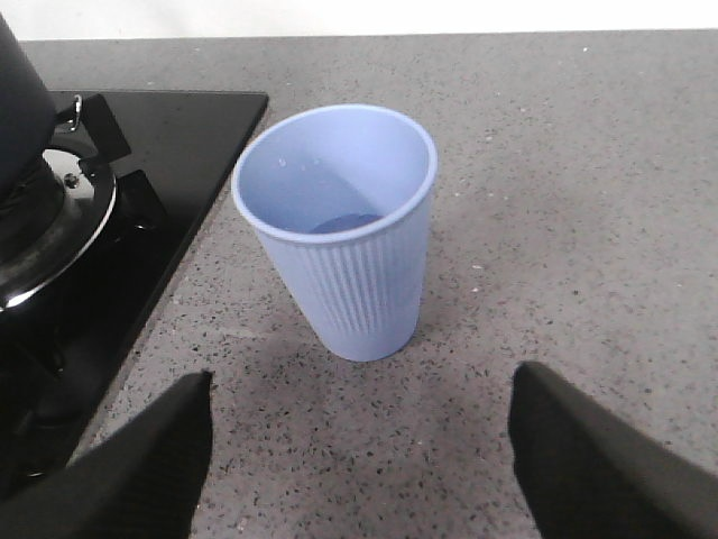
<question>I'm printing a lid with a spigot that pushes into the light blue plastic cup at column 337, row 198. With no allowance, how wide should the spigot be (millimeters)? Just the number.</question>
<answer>74</answer>
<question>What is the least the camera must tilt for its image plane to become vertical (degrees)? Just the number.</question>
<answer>49</answer>
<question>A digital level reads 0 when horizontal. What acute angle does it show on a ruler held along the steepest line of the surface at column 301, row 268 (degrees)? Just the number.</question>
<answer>84</answer>
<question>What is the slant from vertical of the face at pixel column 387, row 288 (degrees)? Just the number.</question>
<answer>6</answer>
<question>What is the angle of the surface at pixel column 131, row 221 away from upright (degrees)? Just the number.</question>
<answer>90</answer>
